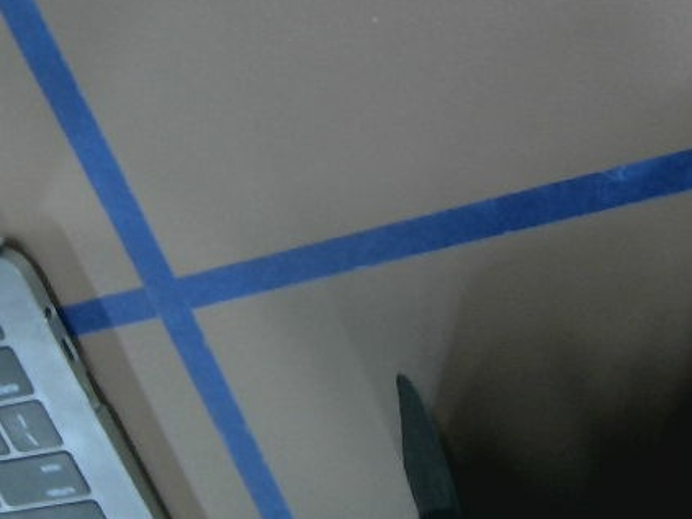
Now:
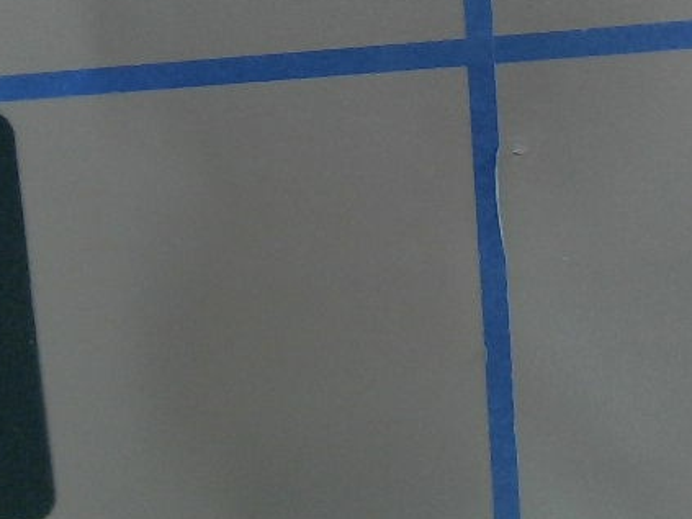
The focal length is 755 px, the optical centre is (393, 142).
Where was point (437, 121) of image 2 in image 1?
out of view
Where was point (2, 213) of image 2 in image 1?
out of view
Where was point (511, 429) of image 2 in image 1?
out of view
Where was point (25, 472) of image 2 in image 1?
out of view
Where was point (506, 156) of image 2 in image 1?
out of view
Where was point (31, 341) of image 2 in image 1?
out of view
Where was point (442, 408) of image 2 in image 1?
out of view
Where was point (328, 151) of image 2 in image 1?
out of view
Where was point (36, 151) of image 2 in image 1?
out of view
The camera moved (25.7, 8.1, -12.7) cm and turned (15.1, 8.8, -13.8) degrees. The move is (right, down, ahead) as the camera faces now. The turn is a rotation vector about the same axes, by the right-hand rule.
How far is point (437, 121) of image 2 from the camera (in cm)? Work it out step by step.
Match in image 1: out of view, so can't triangulate
Depth by eye: about 28.2 cm
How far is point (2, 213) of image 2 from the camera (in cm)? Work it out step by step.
Match in image 1: out of view, so can't triangulate
Depth by eye: about 29.5 cm
